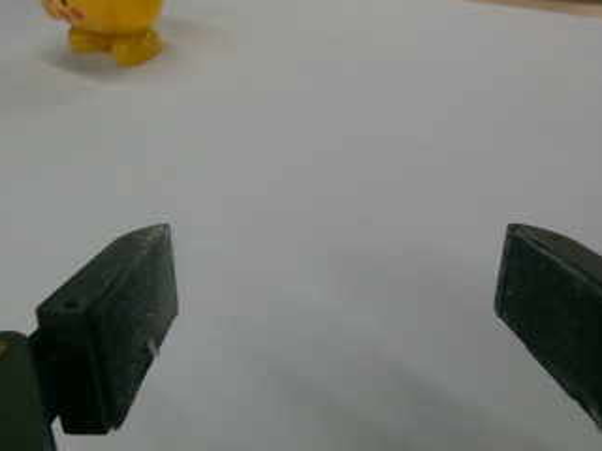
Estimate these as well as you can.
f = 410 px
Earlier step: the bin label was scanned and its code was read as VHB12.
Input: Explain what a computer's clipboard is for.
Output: A clipboard temporarily stores copied or cut data so that it can be pasted elsewhere.
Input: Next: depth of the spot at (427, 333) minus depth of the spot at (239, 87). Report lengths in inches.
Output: -5.5 in
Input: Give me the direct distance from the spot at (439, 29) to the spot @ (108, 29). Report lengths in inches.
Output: 9.8 in
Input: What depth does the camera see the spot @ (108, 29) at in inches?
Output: 11.8 in
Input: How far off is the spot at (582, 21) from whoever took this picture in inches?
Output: 11.6 in
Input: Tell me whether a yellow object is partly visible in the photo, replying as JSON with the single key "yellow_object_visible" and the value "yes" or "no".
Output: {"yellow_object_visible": "yes"}
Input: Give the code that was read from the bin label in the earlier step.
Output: The code read from the bin label was VHB12.
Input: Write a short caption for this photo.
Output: Open gripper above a pale surface with a yellow figurine
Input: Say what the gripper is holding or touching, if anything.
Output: The gripper isn't holding anything; its jaws are open and empty.
